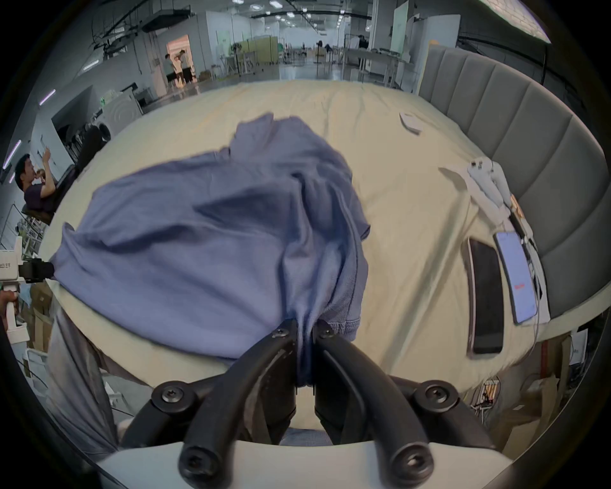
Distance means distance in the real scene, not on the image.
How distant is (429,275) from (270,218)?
18.5 centimetres

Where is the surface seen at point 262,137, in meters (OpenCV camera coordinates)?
(-0.078, -0.194, 0.282)

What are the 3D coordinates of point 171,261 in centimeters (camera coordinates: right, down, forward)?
(-15.6, 2.0, 17.2)

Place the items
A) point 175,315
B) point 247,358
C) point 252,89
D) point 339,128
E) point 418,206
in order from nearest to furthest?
point 247,358 → point 175,315 → point 418,206 → point 339,128 → point 252,89

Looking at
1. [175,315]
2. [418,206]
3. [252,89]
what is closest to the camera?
[175,315]

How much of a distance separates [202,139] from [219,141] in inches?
2.44

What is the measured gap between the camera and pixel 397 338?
0.14m

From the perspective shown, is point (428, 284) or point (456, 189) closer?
point (428, 284)

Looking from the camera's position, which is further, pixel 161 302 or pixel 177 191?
pixel 177 191

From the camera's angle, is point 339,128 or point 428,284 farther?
point 339,128

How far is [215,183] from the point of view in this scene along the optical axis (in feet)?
0.75

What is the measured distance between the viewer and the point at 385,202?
0.22 meters

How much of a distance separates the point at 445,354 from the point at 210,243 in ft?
0.91

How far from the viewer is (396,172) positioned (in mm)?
250

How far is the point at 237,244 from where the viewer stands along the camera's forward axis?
185 mm

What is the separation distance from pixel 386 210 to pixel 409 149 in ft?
0.65

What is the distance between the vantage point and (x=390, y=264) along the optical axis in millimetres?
174

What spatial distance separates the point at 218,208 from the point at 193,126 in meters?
0.38

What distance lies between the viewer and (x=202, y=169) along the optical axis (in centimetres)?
25.1

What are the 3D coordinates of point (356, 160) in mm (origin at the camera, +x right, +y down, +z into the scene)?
(81, -133, 261)

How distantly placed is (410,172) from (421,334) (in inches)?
9.58

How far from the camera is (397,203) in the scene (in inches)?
8.48

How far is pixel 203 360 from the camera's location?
0.458 ft
